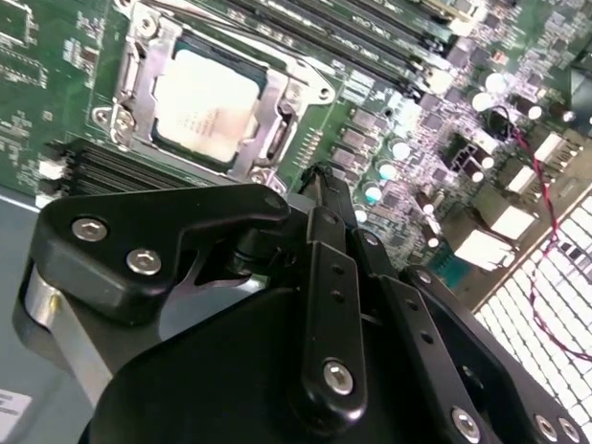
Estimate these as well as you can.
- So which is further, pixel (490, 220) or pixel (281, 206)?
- I'd go with pixel (490, 220).
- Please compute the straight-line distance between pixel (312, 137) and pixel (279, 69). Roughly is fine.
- I get 37 millimetres.
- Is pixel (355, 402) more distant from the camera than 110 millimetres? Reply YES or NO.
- NO
